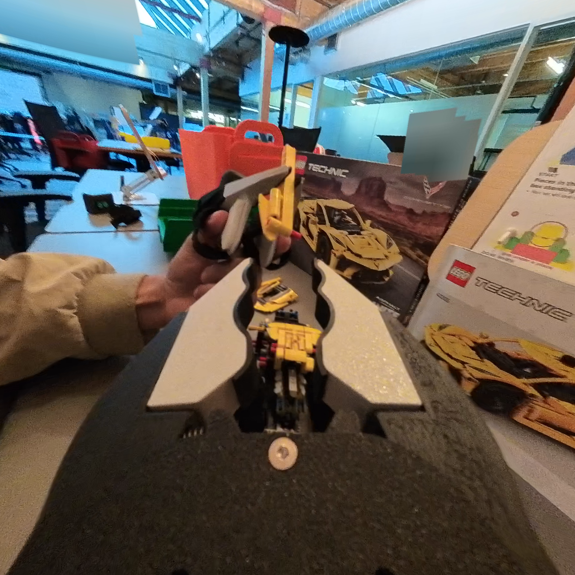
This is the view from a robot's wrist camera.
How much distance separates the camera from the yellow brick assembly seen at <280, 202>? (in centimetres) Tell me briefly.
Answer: Depth: 15.5 centimetres.
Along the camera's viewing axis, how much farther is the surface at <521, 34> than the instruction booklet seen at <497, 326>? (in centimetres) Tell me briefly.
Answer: The gap is 243.8 centimetres.
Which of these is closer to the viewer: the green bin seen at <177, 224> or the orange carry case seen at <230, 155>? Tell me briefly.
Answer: Pretty sure it's the green bin.
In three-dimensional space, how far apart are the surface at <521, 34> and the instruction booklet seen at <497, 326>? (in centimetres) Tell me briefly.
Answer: Roughly 445.6 centimetres in a straight line.
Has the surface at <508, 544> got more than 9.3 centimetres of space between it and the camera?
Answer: nope
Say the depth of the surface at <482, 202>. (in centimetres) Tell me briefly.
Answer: Maybe 32.2 centimetres.
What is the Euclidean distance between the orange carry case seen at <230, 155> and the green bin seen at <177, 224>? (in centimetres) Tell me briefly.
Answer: Estimated: 31.1 centimetres.
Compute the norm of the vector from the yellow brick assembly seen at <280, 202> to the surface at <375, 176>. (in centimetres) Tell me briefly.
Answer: I'd say 34.7 centimetres.
